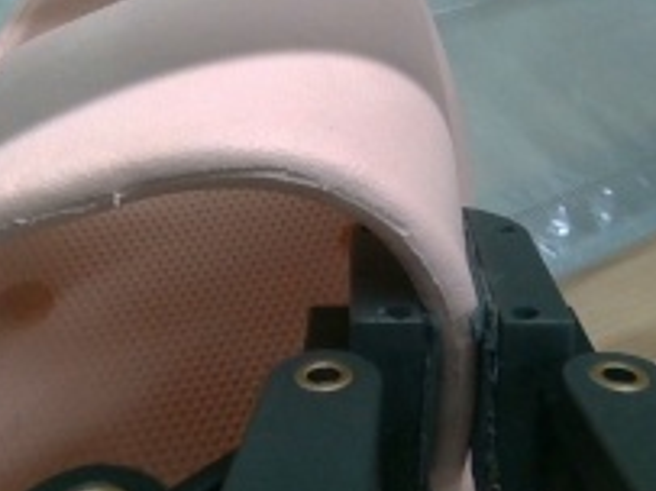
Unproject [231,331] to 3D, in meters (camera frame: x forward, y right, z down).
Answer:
(0.146, -0.020, 0.018)

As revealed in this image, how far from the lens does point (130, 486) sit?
6.4cm

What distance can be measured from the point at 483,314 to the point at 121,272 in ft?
0.279

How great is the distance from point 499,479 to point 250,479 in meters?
0.036

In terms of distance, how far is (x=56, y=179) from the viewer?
0.085 meters

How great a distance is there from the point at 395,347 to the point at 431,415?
1.1cm

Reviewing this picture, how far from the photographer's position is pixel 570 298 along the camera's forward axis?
0.735 ft

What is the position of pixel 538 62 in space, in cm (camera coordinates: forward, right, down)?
(29.5, 9.0, -7.8)

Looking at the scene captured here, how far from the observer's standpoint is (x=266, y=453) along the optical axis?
6.4 centimetres

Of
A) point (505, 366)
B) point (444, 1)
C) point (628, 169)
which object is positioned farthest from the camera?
point (444, 1)

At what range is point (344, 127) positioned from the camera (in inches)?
3.66

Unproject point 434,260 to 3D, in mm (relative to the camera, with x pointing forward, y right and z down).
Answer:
(87, 13, 2)

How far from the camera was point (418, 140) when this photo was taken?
0.102 meters

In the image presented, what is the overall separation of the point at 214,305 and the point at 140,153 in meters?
0.066

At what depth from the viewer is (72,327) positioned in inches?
5.63

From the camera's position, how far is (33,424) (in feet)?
0.441

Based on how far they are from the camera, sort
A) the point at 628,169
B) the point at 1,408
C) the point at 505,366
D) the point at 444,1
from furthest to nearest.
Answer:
1. the point at 444,1
2. the point at 628,169
3. the point at 1,408
4. the point at 505,366

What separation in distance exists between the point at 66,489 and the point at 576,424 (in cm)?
5.0

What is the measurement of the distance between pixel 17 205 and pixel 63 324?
0.208ft

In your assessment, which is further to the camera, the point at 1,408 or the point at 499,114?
the point at 499,114

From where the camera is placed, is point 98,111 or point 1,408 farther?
point 1,408

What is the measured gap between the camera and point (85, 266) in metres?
0.145

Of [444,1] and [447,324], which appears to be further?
[444,1]
